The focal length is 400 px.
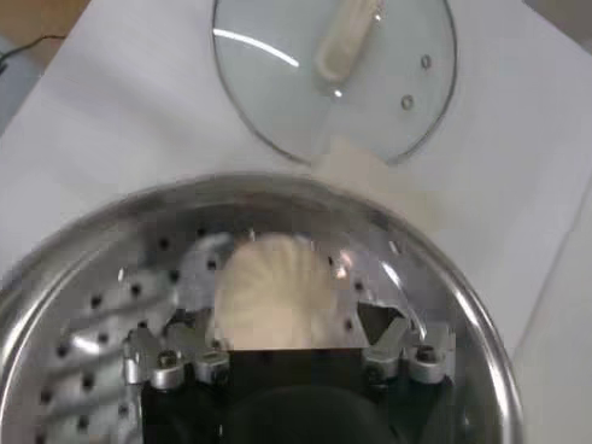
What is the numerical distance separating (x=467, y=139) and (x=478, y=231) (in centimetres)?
10.8

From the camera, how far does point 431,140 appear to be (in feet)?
1.53

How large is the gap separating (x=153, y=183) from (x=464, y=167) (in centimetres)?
35.0

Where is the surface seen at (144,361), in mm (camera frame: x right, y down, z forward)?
(-58, 53, 148)

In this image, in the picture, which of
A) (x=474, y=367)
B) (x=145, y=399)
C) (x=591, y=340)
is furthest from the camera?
(x=591, y=340)

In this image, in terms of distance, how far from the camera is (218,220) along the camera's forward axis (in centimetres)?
26.9

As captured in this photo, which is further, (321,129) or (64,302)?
(321,129)

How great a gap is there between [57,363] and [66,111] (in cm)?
25.5

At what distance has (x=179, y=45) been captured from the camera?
40.4 cm

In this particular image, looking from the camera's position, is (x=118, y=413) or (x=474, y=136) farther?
(x=474, y=136)

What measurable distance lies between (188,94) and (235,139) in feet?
0.21

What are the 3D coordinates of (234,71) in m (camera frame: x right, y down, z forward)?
(-0.063, -0.154, 0.409)

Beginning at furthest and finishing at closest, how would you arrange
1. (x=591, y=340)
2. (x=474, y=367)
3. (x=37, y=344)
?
(x=591, y=340) → (x=474, y=367) → (x=37, y=344)

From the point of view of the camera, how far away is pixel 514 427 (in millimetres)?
217

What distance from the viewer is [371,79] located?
446 mm

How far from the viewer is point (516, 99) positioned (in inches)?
19.71

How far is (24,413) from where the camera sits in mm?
212

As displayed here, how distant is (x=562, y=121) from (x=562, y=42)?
0.331ft

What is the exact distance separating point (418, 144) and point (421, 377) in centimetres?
35.6

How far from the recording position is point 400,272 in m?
0.26

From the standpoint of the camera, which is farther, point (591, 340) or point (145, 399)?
point (591, 340)

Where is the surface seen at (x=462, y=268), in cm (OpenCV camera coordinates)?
(19.0, 5.3, 46.6)

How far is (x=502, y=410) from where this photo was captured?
217mm
